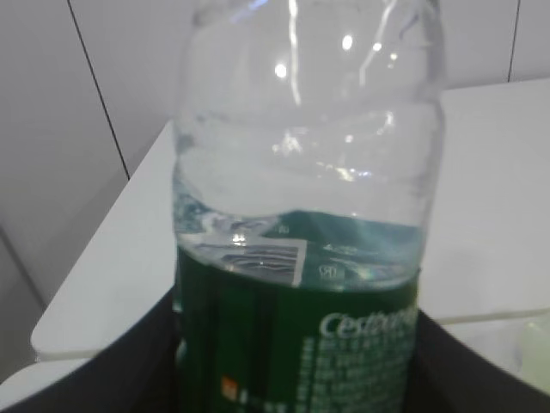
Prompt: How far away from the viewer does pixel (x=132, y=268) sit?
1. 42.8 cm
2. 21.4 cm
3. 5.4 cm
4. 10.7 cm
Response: 1

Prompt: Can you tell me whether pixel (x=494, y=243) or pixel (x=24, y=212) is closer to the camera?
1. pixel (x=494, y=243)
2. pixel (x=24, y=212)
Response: 1

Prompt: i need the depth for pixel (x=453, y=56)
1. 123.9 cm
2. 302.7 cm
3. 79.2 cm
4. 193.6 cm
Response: 3

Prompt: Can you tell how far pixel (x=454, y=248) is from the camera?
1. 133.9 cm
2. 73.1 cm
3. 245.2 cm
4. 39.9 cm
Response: 4

